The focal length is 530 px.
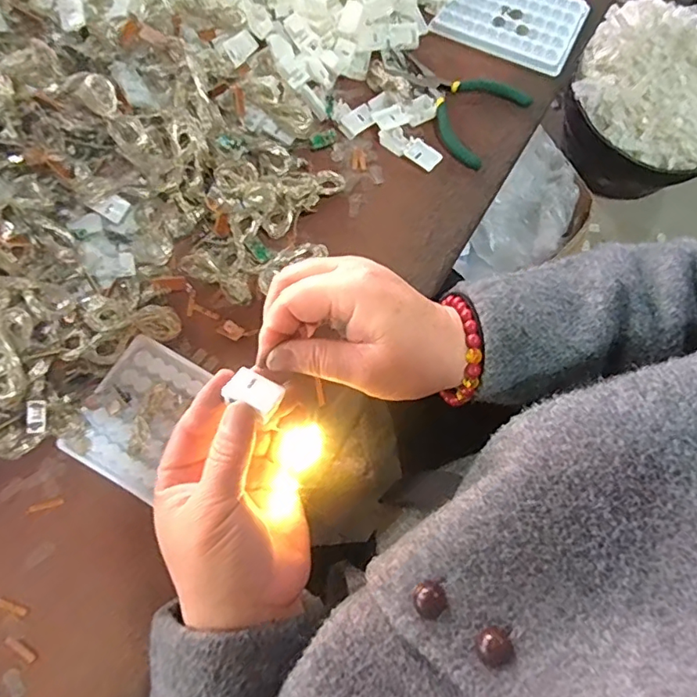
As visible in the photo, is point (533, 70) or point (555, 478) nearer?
point (555, 478)

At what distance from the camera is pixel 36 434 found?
380 millimetres

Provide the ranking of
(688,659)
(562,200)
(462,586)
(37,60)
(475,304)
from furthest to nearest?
(562,200) > (37,60) > (475,304) > (462,586) > (688,659)

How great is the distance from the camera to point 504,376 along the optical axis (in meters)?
0.284

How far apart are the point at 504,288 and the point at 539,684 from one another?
0.190 m

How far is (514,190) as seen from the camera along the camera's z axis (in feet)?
3.099

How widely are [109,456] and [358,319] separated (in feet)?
0.721

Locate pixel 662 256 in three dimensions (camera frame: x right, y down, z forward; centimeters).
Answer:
(18.9, -5.5, 30.7)

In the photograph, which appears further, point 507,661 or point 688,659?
point 507,661

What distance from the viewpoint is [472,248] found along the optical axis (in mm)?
1008

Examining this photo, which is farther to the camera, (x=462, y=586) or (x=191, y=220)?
(x=191, y=220)

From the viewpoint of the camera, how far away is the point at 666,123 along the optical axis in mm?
1035

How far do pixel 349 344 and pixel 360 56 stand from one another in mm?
337

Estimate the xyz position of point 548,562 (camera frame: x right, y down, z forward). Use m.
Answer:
(0.084, 0.089, 0.214)

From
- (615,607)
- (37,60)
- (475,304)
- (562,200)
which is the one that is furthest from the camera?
(562,200)

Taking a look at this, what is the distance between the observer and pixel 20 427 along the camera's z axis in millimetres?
374

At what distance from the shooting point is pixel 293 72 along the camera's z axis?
0.455m

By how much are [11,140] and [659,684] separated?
1.533 feet

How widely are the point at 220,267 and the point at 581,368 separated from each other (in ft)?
0.893

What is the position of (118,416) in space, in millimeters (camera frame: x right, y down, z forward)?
(-160, 48, 386)

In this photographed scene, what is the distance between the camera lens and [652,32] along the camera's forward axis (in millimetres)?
1077

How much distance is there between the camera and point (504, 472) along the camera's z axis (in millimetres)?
225

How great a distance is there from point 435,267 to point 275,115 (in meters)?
0.188
